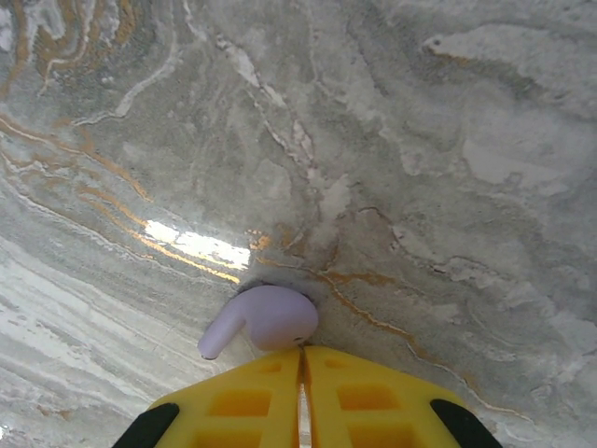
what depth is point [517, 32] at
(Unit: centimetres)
6.1 centimetres
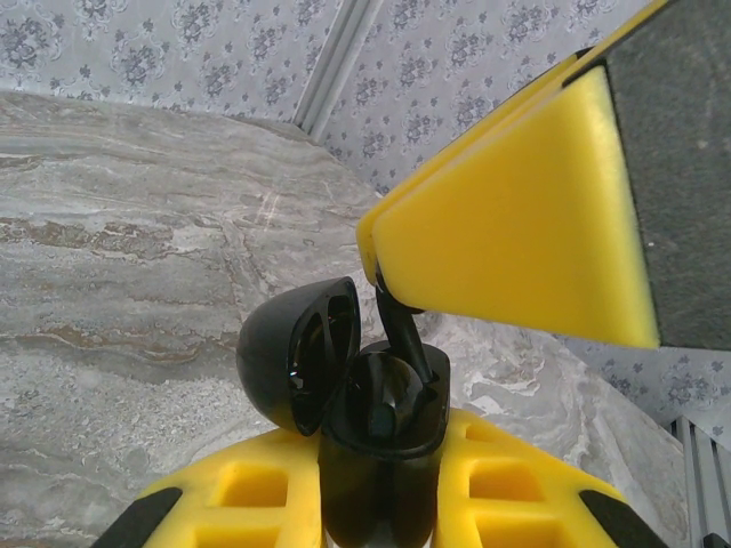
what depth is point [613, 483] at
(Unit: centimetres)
39.9 centimetres
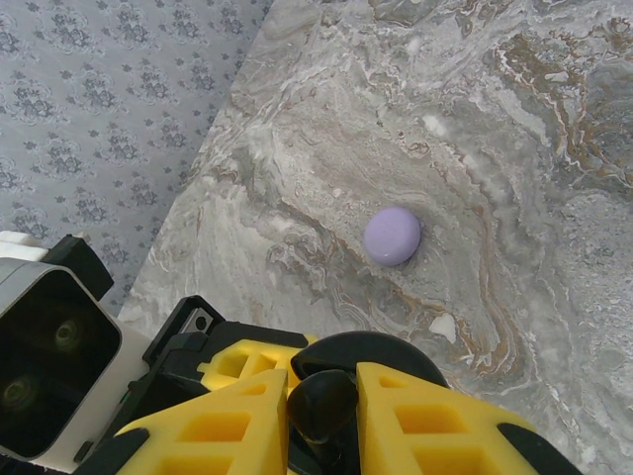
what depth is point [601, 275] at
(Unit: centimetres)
22.7 centimetres
